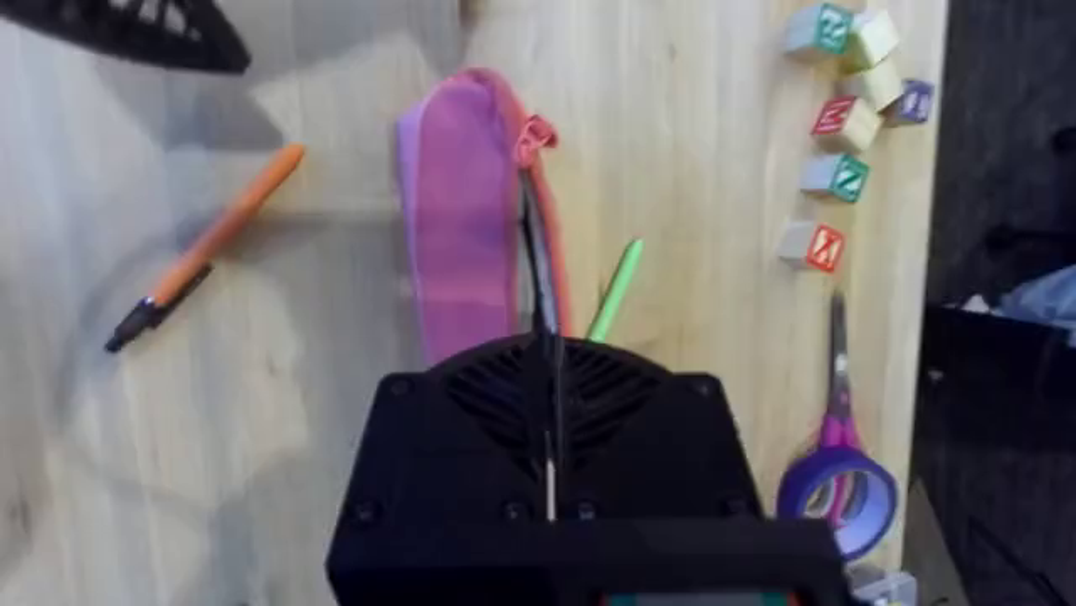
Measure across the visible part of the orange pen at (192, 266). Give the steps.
Physical span ≈ 14.4 cm
Opposite edges: (115, 351), (303, 146)
Span in pixels = sqrt((303 - 115)^2 + (351 - 146)^2) = 278 px
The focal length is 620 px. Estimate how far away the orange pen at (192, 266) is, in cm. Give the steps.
Distance from the camera = focal length * physical span / span in pixels = 620 * 14.4 / 278 = 32.1 cm
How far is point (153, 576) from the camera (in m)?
0.35
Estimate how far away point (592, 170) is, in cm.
40.8
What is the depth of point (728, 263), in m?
0.46
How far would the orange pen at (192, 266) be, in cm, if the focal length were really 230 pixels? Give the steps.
Distance from the camera = focal length * physical span / span in pixels = 230 * 14.4 / 278 = 11.9 cm
